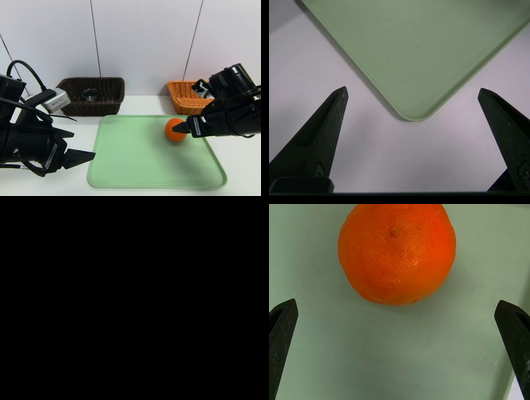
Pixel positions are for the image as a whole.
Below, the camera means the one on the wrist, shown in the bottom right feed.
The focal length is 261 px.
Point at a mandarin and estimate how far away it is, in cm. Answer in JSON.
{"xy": [396, 244], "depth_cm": 13.8}
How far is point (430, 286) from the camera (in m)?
0.152
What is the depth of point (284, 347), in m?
0.104
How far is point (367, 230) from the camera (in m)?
0.140
